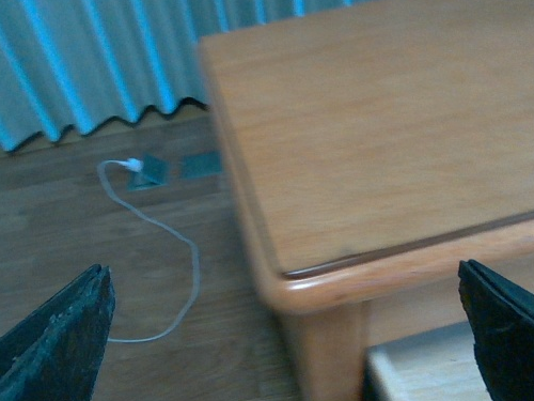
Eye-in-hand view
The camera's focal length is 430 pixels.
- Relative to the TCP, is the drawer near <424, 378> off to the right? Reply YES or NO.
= YES
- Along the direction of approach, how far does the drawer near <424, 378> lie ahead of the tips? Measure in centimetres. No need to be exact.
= 13
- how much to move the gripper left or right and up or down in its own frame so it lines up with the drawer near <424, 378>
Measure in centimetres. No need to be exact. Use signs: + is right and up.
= (13, -21)
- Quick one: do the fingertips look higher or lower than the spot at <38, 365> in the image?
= higher
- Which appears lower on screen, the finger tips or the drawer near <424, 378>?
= the drawer near <424, 378>
